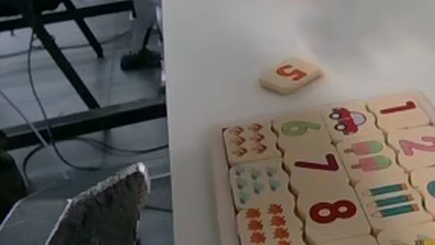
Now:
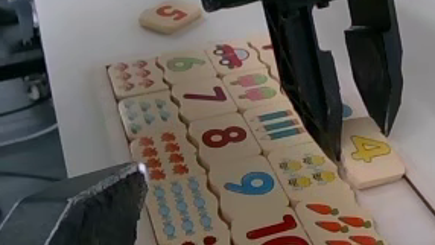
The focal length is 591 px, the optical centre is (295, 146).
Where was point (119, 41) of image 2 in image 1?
[239, 102]
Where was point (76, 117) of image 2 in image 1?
[189, 184]
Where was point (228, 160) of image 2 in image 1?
[335, 239]
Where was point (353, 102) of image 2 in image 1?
out of view
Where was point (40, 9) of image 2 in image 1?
[168, 69]
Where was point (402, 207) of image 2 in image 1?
out of view
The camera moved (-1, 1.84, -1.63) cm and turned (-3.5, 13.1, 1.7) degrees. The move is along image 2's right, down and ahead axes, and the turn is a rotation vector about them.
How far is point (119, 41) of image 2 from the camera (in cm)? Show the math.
Same point in image 1: (239, 102)
Lens distortion: small
Without the rotation = (239, 102) rotated by (3.5, -13.1, -1.7) degrees = (94, 66)
Parallax in x = 94 - 119 = -25 px
Pixels from centre = 94 - 295 = -201 px
Depth = (focal length · move right - pixels from centre · move ahead) / parallax = (591 · (-1) - (-201) · (-1.63)) / (-25) = (-591 - 327.63) / (-25) = -918.63 / (-25) = 36.7 cm
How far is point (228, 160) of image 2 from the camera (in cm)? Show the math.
Same point in image 1: (335, 239)
Lens distortion: small
Without the rotation = (335, 239) rotated by (3.5, -13.1, -1.7) degrees = (201, 204)
Parallax in y = 204 - 160 = 44 px
Pixels from centre = 204 - 146 = 58 px
Depth = (focal length · move down - pixels from centre · move ahead) / parallax = (591 · 1.84 - 58 · (-1.63)) / 44 = (1087.44 - (-94.54)) / 44 = 1181.98 / 44 = 26.9 cm
